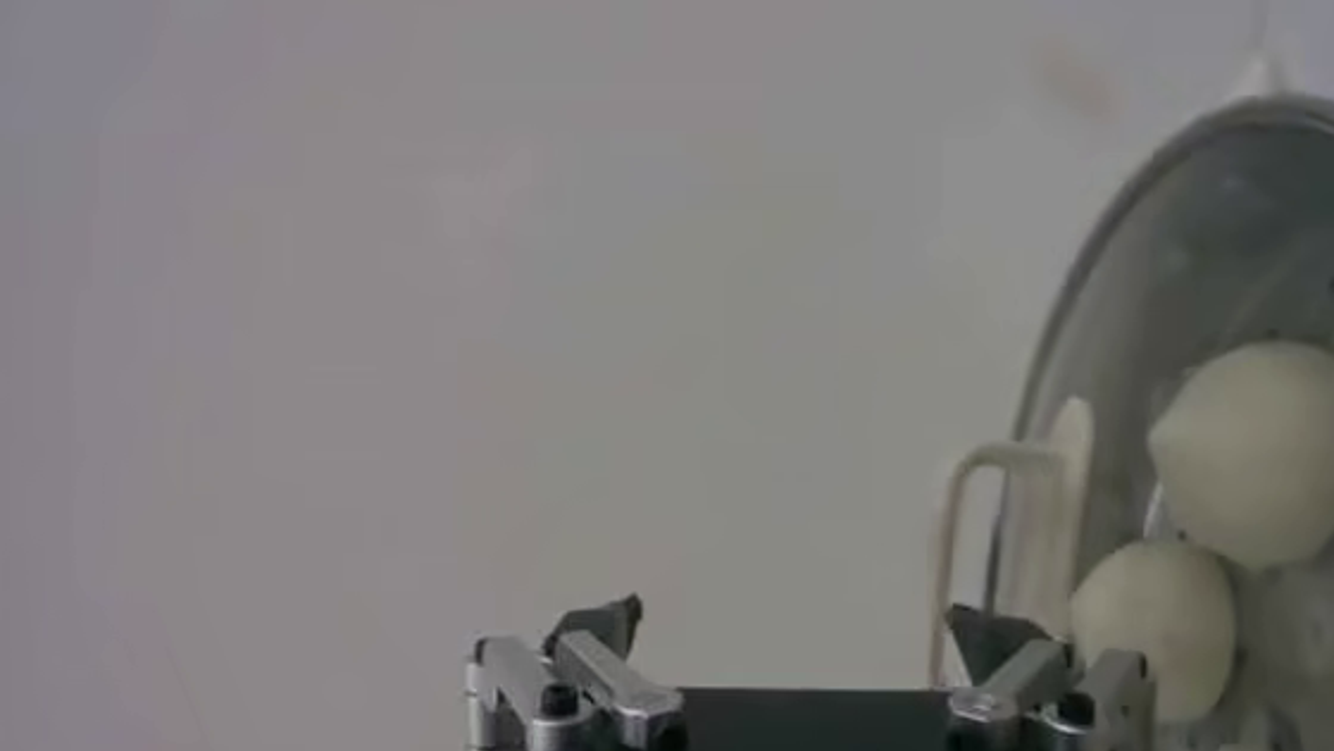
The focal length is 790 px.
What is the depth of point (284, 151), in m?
0.602
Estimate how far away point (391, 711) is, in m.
0.598
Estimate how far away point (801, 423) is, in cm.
60.1
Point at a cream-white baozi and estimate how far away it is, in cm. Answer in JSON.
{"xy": [1256, 437], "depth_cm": 25.5}
